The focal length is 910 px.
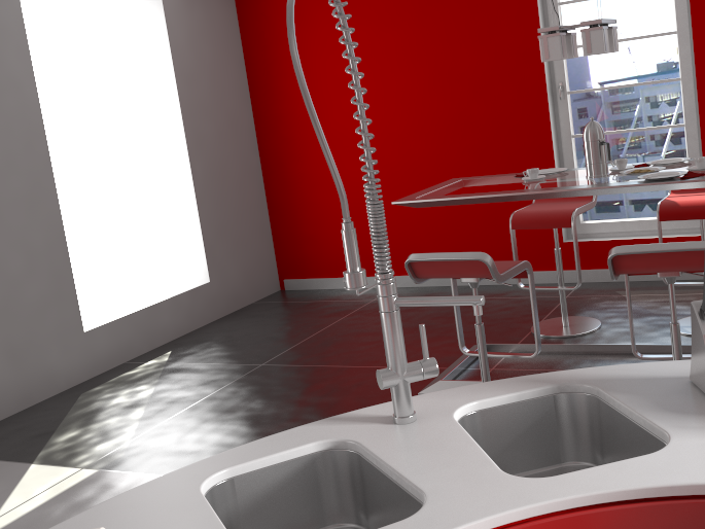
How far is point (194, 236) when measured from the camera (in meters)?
6.96

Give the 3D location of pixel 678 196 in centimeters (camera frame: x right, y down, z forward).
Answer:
(183, -38, 504)

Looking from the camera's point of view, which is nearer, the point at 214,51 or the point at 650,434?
the point at 650,434

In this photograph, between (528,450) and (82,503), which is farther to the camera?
(82,503)

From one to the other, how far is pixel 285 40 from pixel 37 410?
344cm

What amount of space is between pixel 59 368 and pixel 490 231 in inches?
124

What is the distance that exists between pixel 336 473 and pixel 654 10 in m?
5.07

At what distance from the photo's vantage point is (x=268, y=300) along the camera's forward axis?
7.48 meters

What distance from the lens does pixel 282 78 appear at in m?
7.32

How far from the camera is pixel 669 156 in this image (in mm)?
6145

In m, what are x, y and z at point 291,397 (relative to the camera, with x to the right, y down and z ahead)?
(-0.32, 0.71, 4.93)

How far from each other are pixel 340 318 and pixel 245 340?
0.69m

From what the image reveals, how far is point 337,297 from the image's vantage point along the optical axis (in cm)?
718

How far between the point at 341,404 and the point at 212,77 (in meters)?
3.38

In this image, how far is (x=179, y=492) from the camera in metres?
1.69

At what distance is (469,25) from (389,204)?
1.51m

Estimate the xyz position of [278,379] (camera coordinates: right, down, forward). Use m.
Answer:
(-0.42, 0.66, 5.30)

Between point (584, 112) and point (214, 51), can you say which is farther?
point (214, 51)

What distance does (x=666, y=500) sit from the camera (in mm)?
1436

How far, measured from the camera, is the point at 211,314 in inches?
275

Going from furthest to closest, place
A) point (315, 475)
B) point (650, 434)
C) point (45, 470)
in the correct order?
1. point (45, 470)
2. point (315, 475)
3. point (650, 434)

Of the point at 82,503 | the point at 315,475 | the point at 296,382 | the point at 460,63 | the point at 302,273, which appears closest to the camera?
the point at 315,475

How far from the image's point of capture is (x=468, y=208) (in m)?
6.81
